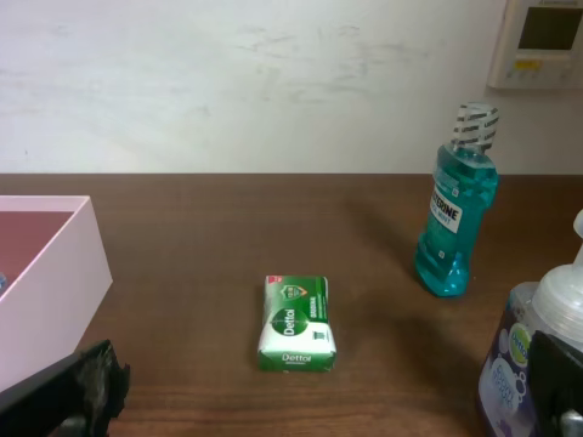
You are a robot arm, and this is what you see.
Q1. Suppose a radar at the camera lens pinged once. Would the echo off the green soap packet located at [295, 350] arrive after the echo off the pump bottle located at [579, 307]?
(a) yes (b) no
A1. a

Q2. If I tell someone to run a cable straight from the camera to one object, which needs more cable, the teal mouthwash bottle located at [465, 174] or the pump bottle located at [579, 307]?
(a) the teal mouthwash bottle (b) the pump bottle
A2. a

Q3. Suppose the green soap packet located at [295, 350] is pushed on its left side, camera view. Does it slide toward the pump bottle located at [579, 307]?
(a) yes (b) no
A3. a

Q4. In a swap of the green soap packet located at [295, 350] and the teal mouthwash bottle located at [465, 174], is the teal mouthwash bottle located at [465, 174]'s trip across the image toward the left or right?
(a) right (b) left
A4. b

Q5. To centre the teal mouthwash bottle located at [465, 174], which direction would be counterproductive to pan, right or left?
(a) left (b) right
A5. a

